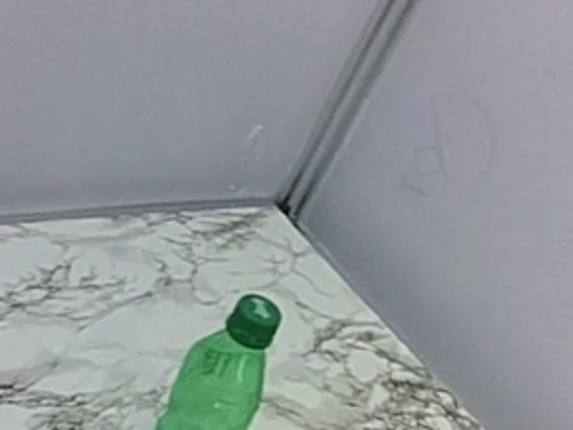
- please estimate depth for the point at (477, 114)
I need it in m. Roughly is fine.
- About 0.77 meters from the camera.
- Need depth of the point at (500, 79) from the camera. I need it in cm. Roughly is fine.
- That's 75 centimeters.
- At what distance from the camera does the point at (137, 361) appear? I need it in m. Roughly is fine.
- 0.58 meters.
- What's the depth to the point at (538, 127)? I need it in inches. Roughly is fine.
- Approximately 28 inches.
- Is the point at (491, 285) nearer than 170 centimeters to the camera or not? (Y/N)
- Y
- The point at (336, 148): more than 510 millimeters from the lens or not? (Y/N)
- Y
